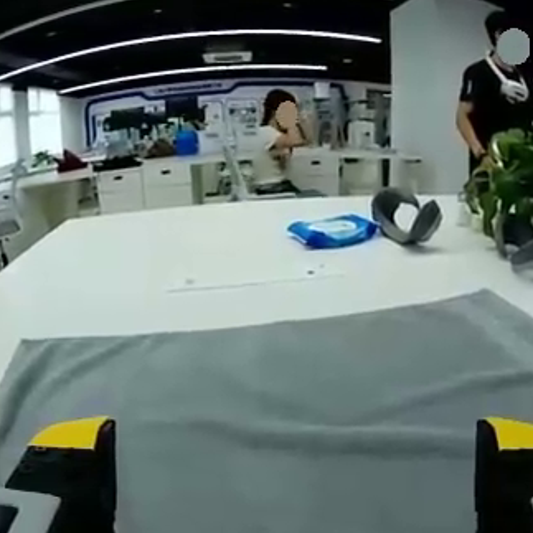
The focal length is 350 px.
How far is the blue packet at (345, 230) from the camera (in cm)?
78.0
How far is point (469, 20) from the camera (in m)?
2.73
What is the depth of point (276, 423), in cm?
28.5
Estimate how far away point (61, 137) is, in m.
5.24
